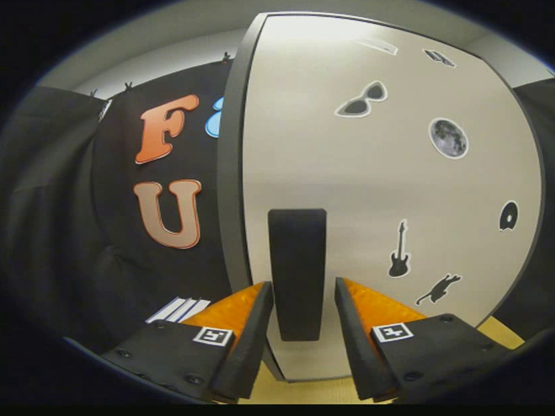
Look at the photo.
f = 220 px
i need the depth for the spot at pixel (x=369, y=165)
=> Maybe 146 millimeters.
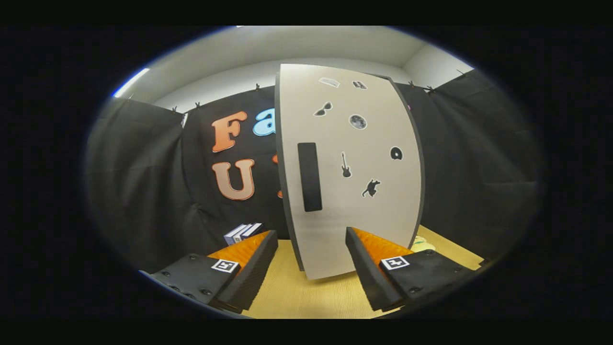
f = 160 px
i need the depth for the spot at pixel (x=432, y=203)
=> Maybe 844 millimeters.
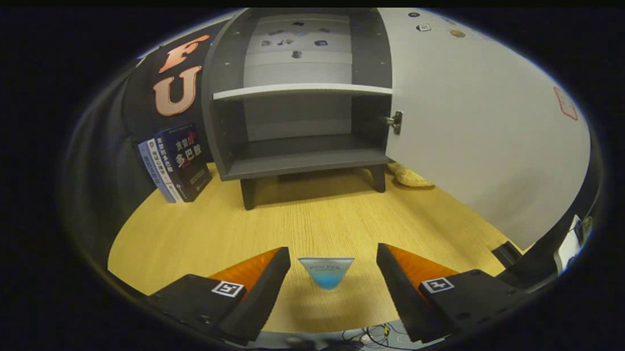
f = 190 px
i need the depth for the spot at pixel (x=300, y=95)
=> Maybe 592 millimeters.
